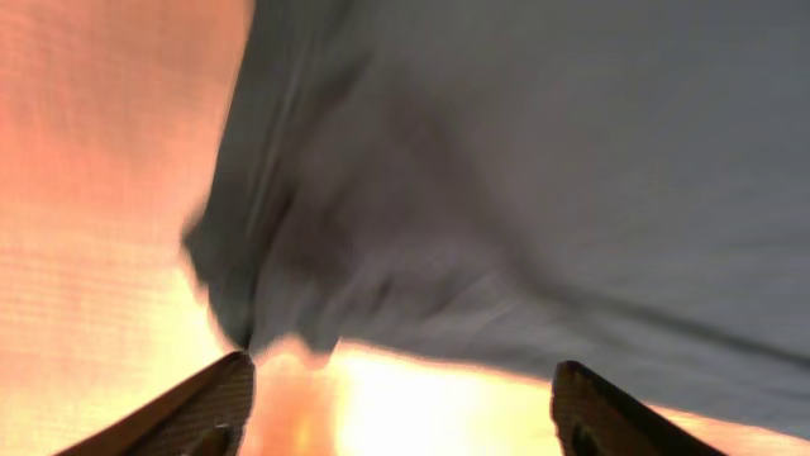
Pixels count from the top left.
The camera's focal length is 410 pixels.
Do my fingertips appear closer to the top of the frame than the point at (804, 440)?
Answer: yes
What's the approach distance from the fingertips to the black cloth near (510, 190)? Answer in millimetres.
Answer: 120 mm
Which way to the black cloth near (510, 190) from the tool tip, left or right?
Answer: right
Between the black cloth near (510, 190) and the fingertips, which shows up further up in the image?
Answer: the black cloth near (510, 190)
